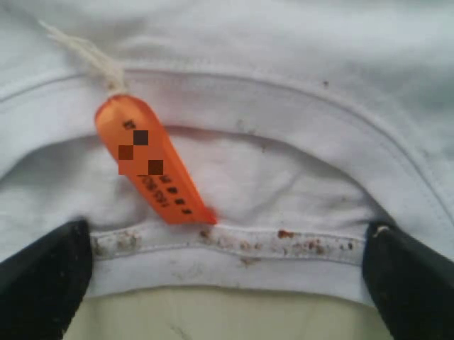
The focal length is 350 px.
What do the fingertips have to move, sideways, up/down and forward/back, to reach the orange neck tag at column 152, row 163?
Options: left by 2 cm / down by 3 cm / back by 0 cm | left by 2 cm / up by 3 cm / back by 0 cm | right by 2 cm / up by 3 cm / back by 0 cm | right by 2 cm / down by 3 cm / back by 0 cm
left by 2 cm / up by 3 cm / back by 0 cm
What's the z-distance of the ribbed collar at column 241, row 248 from the camera?
Options: 6 cm | 13 cm | 3 cm
13 cm
